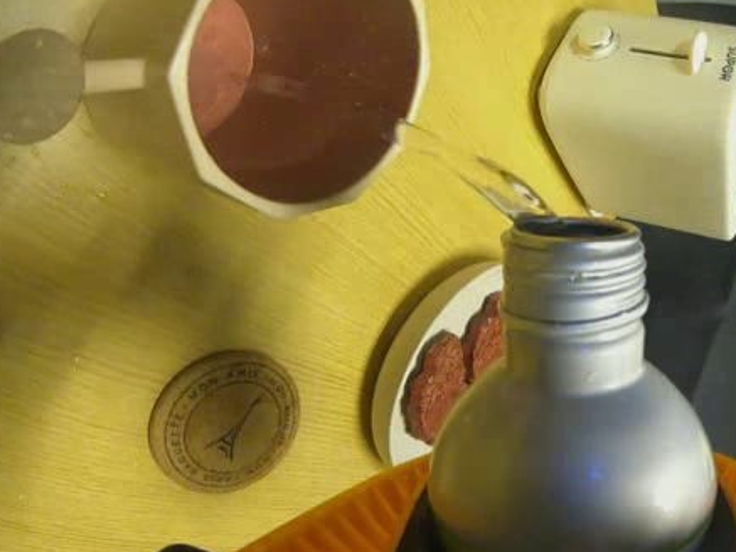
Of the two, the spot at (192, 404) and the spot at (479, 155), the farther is the spot at (479, 155).
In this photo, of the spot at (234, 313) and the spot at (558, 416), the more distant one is the spot at (234, 313).
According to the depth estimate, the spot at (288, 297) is 29.3cm from the camera.
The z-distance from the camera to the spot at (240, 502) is 29.5cm.
